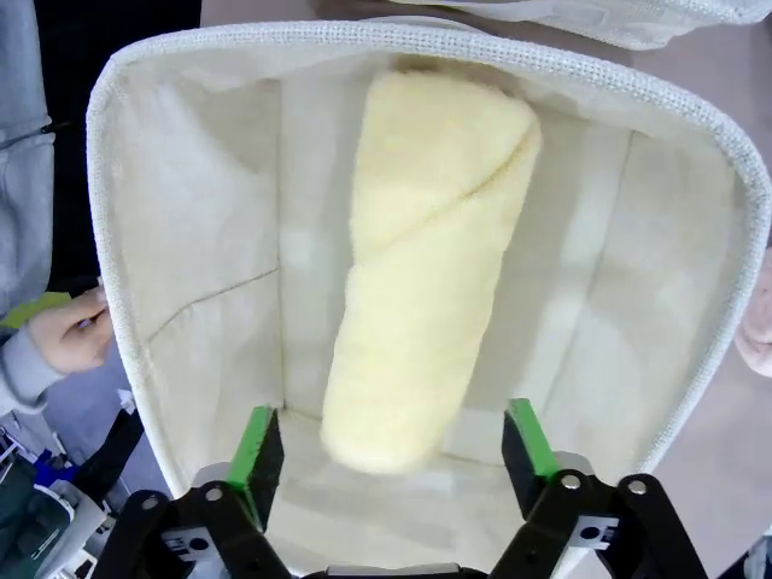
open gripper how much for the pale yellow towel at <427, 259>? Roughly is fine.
0.07 m.

